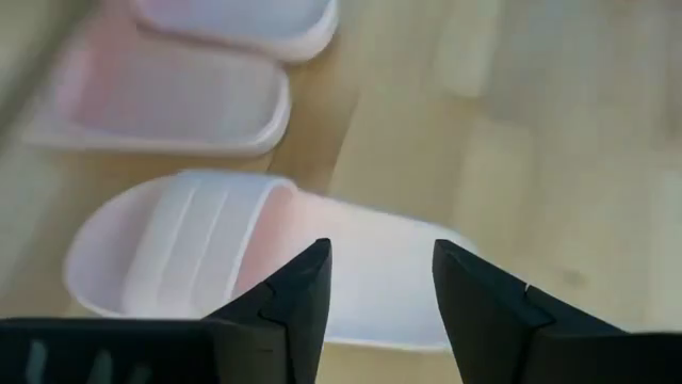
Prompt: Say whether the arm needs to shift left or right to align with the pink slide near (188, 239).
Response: Easy: left.

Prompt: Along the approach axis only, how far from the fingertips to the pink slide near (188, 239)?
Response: Still 90 millimetres.

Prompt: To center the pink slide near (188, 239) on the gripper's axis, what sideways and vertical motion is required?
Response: You'd move 105 millimetres left and 41 millimetres down.

